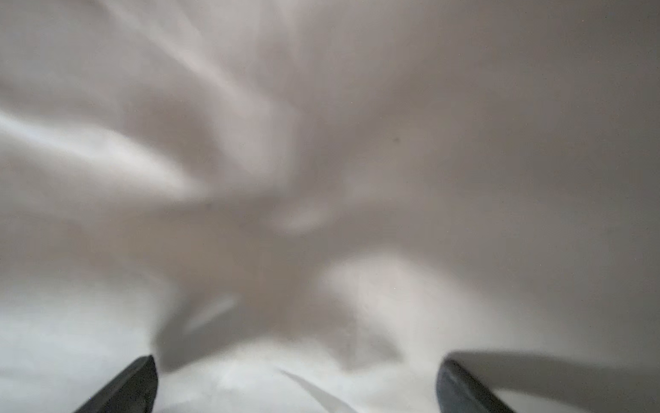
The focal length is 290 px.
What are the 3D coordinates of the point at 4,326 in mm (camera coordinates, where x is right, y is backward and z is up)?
(-99, -76, -34)

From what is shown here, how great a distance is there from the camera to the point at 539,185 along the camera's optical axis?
80mm

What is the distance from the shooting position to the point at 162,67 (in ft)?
0.239

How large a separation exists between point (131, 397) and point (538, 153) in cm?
12.1

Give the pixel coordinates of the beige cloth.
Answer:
(304, 128)

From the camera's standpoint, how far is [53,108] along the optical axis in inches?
2.65

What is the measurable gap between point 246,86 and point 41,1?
52 millimetres

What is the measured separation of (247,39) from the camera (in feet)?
0.253

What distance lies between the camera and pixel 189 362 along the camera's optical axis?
93 mm

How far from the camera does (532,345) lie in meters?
0.087

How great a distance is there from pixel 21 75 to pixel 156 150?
0.036m

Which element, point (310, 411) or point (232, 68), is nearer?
point (232, 68)

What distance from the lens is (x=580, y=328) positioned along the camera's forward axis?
7.9 centimetres

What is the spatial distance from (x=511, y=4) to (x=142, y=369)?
0.440 feet

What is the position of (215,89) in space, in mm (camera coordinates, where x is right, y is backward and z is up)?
(-32, -77, 31)

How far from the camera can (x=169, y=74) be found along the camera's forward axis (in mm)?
74

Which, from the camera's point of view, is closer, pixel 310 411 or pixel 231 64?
pixel 231 64
